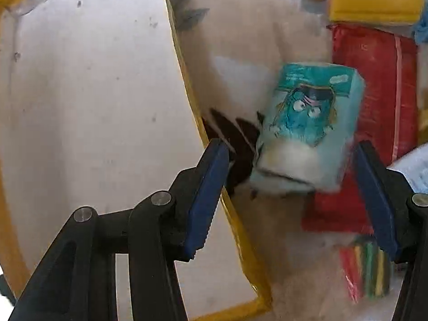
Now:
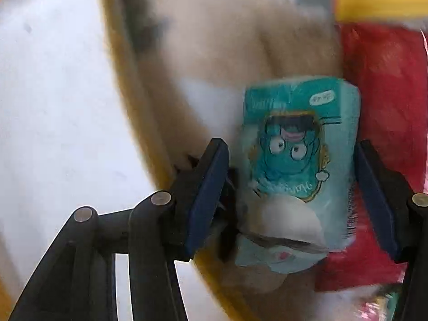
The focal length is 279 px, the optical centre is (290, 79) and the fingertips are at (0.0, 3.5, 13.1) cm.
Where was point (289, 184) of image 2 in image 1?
[303, 133]
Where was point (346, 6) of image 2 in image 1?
[337, 12]
